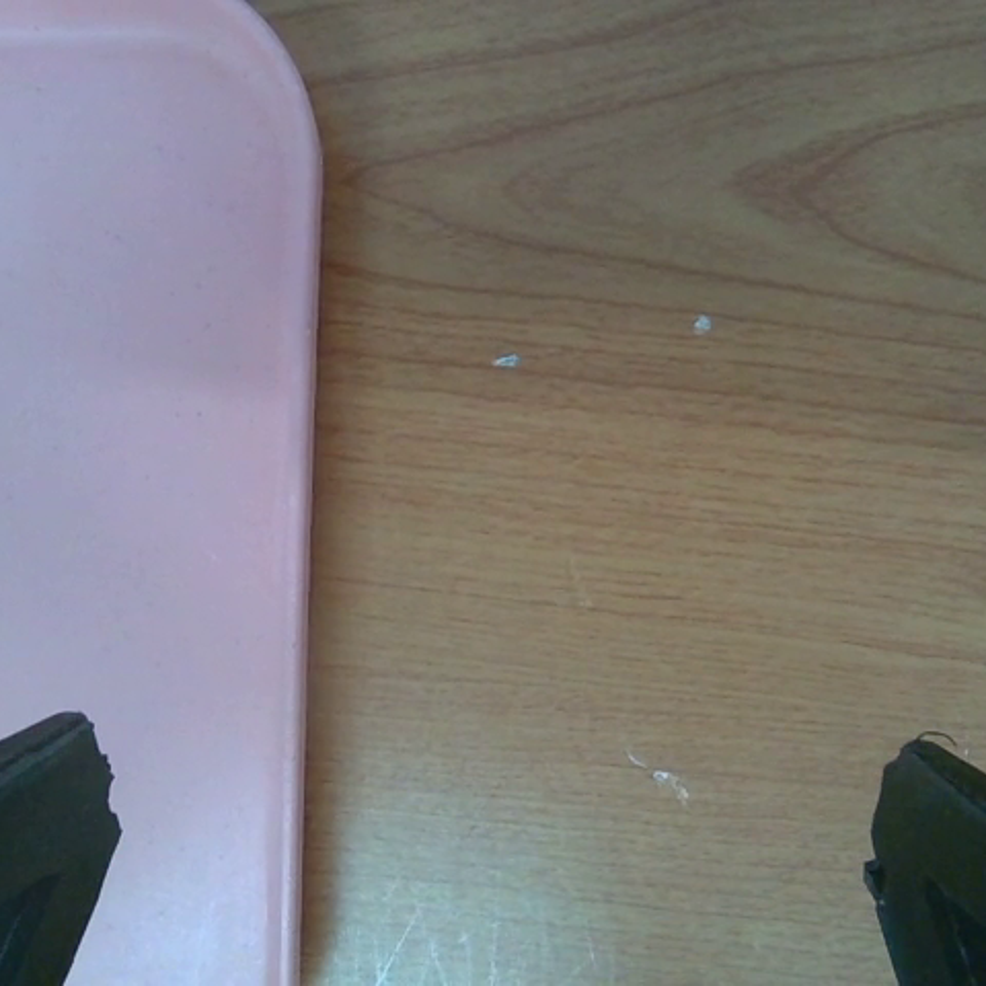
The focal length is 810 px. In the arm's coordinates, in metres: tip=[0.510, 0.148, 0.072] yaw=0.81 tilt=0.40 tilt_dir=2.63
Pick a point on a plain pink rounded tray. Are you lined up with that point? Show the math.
Plain pink rounded tray: pixel (74, 183)
Spot straight below the gripper: (530, 651)
Gap right in the image ≈ -0.088 m
Gap up in the image ≈ 0.088 m
Image right, in the arm's axes = (cos(yaw), sin(yaw)) = (cos(0.81), sin(0.81)) = (0.689, 0.724)
Image up, in the arm's axes = (-sin(yaw), cos(yaw)) = (-0.724, 0.689)
Move = gap right * image right + gap up * image up = -0.088 * (0.689, 0.724) + 0.088 * (-0.724, 0.689) = (-0.124, -0.003) m
Goal = tip + move = (0.510, 0.148) + (-0.124, -0.003) = (0.386, 0.145) m
Distance to move = sqrt((-0.124)^2 + (-0.003)^2) = 0.124 m
Lined up (within 0.02 m)? 0.124 >= 0.02, so no
